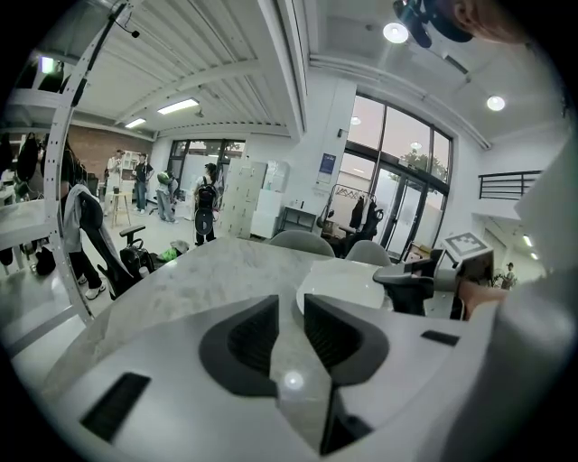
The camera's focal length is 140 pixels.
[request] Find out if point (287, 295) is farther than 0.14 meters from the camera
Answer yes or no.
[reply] yes
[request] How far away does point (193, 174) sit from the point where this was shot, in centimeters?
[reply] approx. 364.4 centimeters
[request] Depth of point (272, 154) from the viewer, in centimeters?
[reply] approx. 304.5 centimeters
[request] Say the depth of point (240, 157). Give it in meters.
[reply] approx. 3.383 meters
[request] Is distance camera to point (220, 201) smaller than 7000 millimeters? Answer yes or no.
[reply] yes
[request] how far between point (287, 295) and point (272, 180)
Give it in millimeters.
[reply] approx. 2851 millimeters
